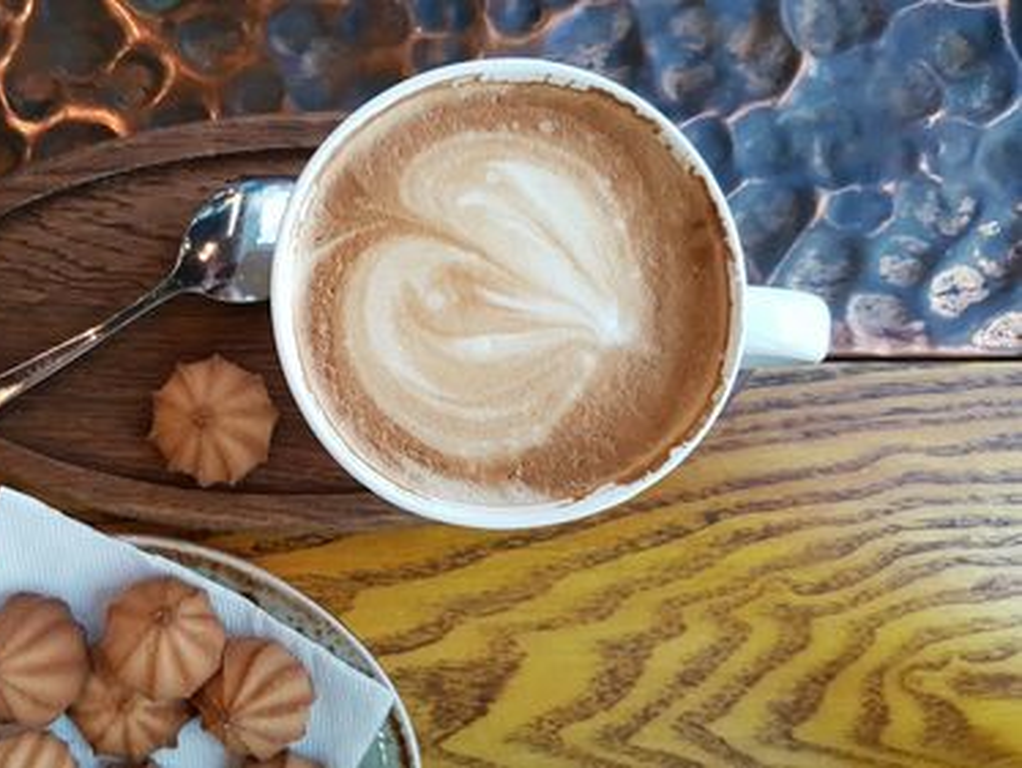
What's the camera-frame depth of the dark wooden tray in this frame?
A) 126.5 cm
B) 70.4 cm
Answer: B
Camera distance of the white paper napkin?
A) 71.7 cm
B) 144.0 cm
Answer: A
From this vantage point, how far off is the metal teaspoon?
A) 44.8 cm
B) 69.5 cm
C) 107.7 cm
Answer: B
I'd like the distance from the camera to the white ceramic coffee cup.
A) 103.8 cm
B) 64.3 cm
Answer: B
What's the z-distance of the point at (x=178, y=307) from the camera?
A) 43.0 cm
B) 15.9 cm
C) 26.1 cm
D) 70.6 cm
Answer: D
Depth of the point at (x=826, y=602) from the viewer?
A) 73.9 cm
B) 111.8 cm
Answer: A
